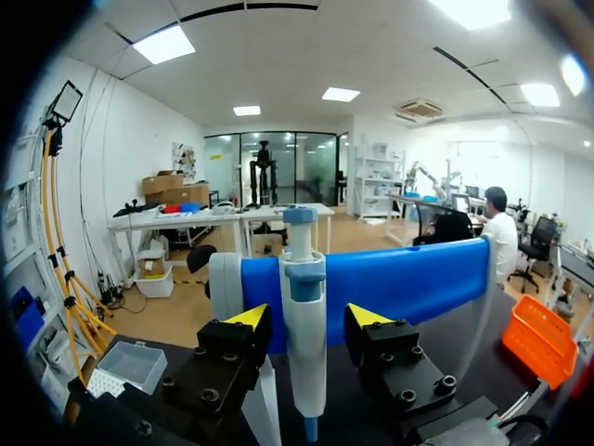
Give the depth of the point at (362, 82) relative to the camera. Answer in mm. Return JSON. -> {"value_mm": 2360}
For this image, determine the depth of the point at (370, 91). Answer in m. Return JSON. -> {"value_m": 2.661}
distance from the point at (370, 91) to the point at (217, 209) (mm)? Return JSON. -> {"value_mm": 3139}
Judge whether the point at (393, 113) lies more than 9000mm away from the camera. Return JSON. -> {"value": false}
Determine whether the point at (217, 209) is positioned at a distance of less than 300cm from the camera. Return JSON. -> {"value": true}
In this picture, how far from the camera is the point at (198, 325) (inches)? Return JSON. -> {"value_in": 49.7}
